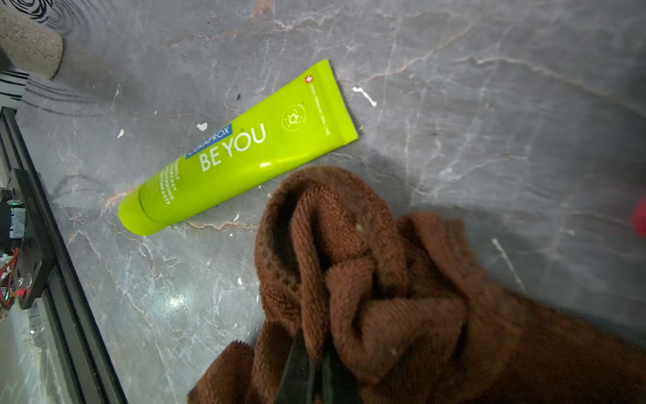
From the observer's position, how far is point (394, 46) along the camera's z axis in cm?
10.5

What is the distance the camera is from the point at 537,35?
8.2 centimetres

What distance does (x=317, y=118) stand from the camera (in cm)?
10.9

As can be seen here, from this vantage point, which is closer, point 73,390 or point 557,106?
point 557,106

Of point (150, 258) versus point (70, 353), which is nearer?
point (150, 258)

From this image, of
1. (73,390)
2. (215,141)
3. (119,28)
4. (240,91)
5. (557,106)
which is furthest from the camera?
(119,28)

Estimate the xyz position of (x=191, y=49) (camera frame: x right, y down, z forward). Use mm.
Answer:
(-99, -111, 177)

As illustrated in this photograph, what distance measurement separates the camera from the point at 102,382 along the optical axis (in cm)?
18.2

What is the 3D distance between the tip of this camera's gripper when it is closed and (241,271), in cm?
5.9

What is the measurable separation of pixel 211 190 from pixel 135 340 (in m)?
0.14

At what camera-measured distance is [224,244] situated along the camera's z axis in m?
0.14

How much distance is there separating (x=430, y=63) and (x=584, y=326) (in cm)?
10.0

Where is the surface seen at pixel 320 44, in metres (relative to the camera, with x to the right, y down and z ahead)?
(0.002, -0.080, 0.124)

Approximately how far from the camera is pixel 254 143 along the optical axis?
0.381 feet

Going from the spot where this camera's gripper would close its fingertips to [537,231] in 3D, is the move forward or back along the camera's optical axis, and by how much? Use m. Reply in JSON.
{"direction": "back", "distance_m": 0.019}

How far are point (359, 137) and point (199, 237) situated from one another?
0.389 ft

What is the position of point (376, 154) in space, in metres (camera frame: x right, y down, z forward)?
(0.027, -0.020, 0.104)

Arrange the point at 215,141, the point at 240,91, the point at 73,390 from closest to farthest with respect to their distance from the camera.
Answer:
the point at 215,141 → the point at 240,91 → the point at 73,390

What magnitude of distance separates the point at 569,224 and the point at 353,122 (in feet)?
0.28

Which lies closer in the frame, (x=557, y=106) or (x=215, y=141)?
(x=557, y=106)

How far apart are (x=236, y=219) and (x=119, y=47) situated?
0.25 meters

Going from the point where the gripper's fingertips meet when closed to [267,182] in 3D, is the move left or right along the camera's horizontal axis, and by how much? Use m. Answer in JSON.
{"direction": "left", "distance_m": 0.029}

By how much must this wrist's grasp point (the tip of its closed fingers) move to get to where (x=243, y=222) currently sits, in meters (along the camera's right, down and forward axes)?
(-0.045, -0.039, 0.039)

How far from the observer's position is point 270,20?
14.3 cm

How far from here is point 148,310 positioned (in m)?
0.17

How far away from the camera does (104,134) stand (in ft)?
0.75

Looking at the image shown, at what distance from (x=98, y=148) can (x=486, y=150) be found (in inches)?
12.83
